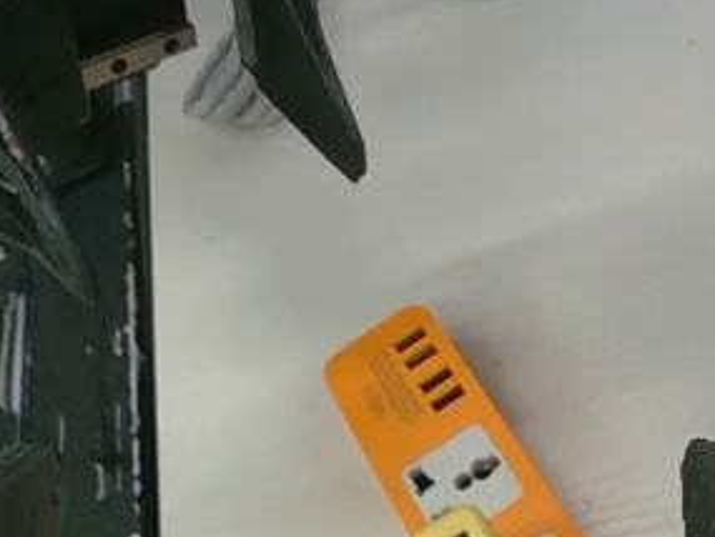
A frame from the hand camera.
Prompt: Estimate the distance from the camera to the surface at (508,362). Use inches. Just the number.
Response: 16.6

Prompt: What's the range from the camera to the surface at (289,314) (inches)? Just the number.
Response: 18.8

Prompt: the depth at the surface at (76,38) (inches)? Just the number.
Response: 14.1

